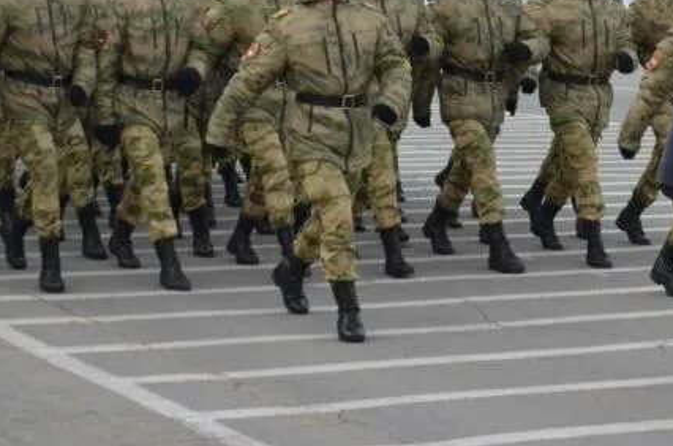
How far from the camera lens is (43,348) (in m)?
10.3

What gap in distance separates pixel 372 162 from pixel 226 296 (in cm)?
110

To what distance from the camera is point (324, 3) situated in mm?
11424

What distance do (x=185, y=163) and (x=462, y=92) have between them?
1.78 meters

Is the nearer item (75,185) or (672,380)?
(672,380)

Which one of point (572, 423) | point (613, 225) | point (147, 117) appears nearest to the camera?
point (572, 423)

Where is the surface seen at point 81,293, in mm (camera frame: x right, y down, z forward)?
(-1368, 377, 12281)

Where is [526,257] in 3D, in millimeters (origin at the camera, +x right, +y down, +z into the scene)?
(1165, 207, 14016)

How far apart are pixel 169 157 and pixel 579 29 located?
264 centimetres

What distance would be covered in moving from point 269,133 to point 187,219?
3.83 metres

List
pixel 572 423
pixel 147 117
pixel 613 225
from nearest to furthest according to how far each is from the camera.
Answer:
pixel 572 423, pixel 147 117, pixel 613 225

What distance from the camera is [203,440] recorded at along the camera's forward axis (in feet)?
27.1

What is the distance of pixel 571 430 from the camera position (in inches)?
333

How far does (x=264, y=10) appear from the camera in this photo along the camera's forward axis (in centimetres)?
1415

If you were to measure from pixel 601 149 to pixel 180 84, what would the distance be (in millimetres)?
10183

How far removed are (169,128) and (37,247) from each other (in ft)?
6.25

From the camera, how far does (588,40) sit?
1394 centimetres

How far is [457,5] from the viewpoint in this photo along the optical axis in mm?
13841

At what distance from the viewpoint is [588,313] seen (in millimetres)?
11562

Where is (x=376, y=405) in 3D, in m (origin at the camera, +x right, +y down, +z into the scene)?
(0.16, 0.71, 8.97)

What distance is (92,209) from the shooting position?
13853 millimetres

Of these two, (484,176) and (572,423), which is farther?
(484,176)
